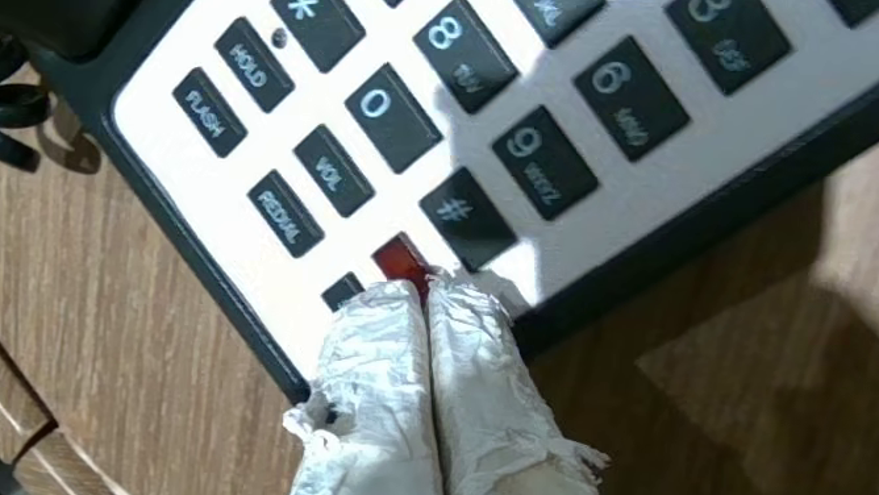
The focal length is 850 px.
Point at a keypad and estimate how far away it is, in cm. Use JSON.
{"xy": [465, 54], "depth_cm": 12.7}
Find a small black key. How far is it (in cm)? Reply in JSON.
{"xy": [721, 17], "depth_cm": 11.2}
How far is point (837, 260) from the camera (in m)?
0.156
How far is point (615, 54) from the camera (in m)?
0.119
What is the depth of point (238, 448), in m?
0.208
